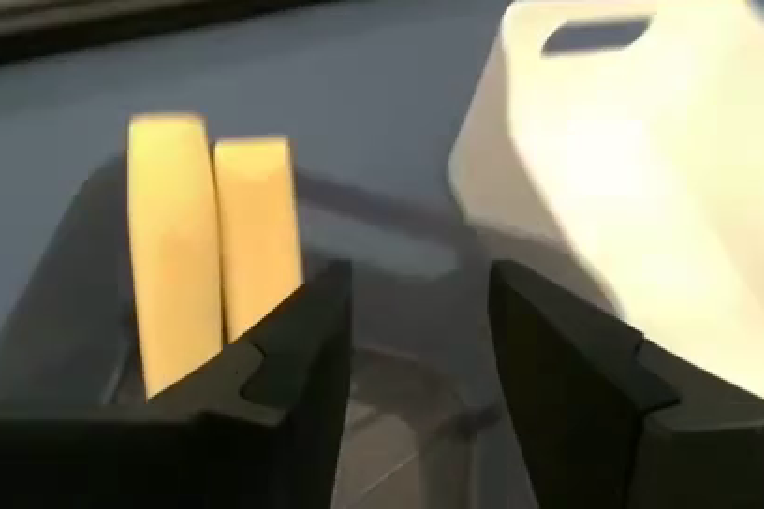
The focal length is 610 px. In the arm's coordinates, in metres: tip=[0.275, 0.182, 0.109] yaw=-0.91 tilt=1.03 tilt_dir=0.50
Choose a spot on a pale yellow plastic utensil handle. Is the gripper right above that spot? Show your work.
Pale yellow plastic utensil handle: at (173, 189)
Going straight down, the gripper lands at: (305, 444)
Offset right in the picture: about -0.048 m
Offset up in the picture: about 0.028 m
Picture right, in the arm's axes = (cos(yaw), sin(yaw)) = (cos(-0.91), sin(-0.91)) = (0.614, -0.790)
Picture up, in the arm's axes = (-sin(yaw), cos(yaw)) = (0.790, 0.614)
Move = offset right * picture right + offset up * picture up = -0.048 * (0.614, -0.790) + 0.028 * (0.790, 0.614) = (-0.007, 0.055) m
Goal = tip + move = (0.275, 0.182) + (-0.007, 0.055) = (0.268, 0.237) m
Distance to move = sqrt((-0.007)^2 + 0.055^2) = 0.055 m
Lined up (within 0.02 m)? 0.055 >= 0.02, so no
